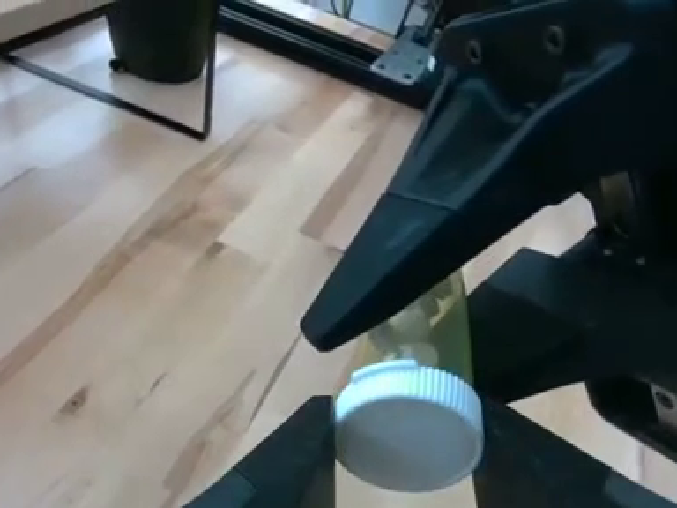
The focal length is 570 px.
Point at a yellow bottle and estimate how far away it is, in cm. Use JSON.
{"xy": [408, 403], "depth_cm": 9.3}
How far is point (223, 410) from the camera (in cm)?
30.7
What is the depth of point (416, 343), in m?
0.114
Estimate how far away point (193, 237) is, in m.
0.396
